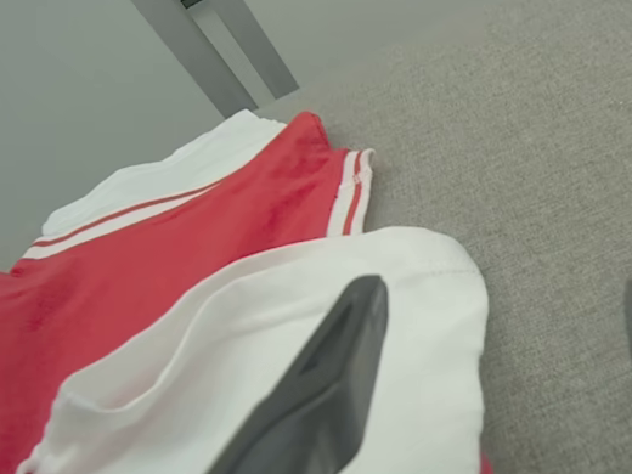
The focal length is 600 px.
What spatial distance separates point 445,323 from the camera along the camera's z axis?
167 millimetres

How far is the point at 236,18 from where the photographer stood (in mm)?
672

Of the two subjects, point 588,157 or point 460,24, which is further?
point 460,24

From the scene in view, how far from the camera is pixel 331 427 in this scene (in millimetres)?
84

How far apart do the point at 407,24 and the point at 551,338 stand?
0.57 meters

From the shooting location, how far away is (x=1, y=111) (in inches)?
29.18

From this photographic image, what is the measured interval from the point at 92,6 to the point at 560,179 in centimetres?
60.1

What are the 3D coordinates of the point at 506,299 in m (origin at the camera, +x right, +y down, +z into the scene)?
(0.057, 0.019, 0.174)

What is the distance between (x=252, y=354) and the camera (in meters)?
0.19

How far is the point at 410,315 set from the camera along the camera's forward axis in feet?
0.57

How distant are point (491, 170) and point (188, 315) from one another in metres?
0.12

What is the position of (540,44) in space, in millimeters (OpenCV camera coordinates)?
(107, -95, 276)

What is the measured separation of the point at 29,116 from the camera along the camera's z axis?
74.4 centimetres

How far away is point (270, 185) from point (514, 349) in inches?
5.57

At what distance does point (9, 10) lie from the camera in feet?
2.22

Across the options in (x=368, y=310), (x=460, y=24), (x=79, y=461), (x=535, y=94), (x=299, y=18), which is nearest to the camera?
(x=368, y=310)

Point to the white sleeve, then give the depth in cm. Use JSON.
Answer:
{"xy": [192, 382], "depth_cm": 18.2}

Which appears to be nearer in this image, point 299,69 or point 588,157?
point 588,157
